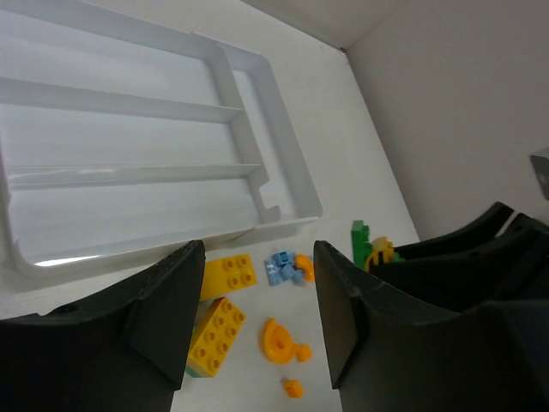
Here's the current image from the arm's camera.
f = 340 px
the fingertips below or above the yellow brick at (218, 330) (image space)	above
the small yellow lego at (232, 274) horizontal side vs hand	left
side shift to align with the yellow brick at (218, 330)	left by 4.6 cm
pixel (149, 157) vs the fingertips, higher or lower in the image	higher
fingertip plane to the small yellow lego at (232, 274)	6.8 cm
